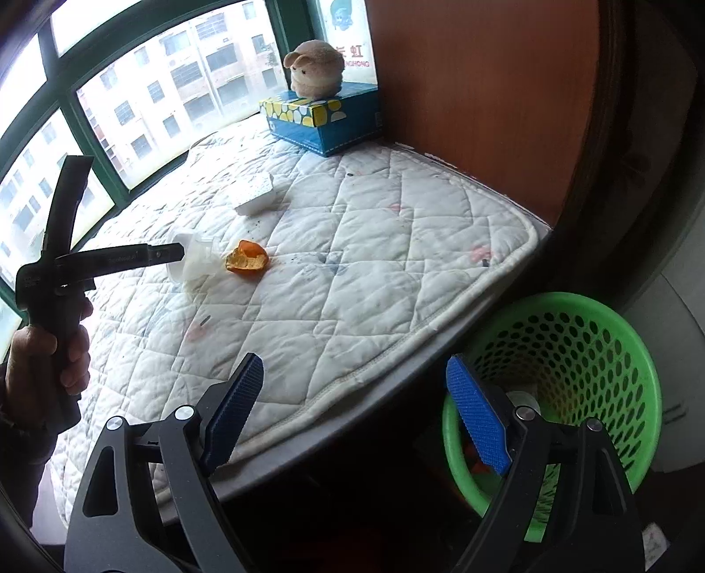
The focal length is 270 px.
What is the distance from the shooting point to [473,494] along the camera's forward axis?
0.155 meters

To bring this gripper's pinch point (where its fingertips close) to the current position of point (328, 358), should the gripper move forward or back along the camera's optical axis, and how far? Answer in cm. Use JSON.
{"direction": "forward", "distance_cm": 6.8}

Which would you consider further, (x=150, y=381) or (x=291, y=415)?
(x=150, y=381)

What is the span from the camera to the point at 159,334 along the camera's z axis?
0.803 feet

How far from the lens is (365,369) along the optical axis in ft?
0.628

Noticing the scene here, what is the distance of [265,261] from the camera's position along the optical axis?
26.8cm

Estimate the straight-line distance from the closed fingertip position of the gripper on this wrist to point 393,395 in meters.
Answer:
0.079

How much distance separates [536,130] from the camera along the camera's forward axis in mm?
190

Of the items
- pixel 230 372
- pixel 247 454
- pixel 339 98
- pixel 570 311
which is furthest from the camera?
pixel 339 98

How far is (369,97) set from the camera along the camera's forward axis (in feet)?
1.150

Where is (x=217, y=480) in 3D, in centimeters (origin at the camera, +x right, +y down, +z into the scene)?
(-11.0, 15.7, 15.5)

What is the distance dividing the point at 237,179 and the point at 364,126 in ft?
0.758

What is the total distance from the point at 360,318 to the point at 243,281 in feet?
0.434

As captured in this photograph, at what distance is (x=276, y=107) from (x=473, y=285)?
433 mm

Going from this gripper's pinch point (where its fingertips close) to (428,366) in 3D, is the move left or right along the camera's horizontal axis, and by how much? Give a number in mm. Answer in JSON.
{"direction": "right", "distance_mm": 56}

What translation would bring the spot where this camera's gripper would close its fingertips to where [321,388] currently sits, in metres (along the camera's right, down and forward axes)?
(-0.025, 0.038, 0.054)

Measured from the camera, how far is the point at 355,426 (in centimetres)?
18.1

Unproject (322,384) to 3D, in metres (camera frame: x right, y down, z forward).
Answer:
(-0.023, 0.071, 0.185)

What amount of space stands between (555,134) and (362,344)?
0.263 m

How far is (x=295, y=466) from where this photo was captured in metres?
0.166

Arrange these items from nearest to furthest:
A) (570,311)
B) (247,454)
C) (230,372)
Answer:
(247,454) < (230,372) < (570,311)

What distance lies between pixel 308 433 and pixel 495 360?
0.822ft

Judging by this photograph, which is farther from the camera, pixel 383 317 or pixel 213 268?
pixel 213 268

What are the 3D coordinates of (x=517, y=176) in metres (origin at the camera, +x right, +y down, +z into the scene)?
(0.181, -0.120, 0.245)

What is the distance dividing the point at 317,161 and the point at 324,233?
171 mm

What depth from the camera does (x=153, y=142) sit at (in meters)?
0.512

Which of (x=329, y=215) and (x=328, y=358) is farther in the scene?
(x=329, y=215)
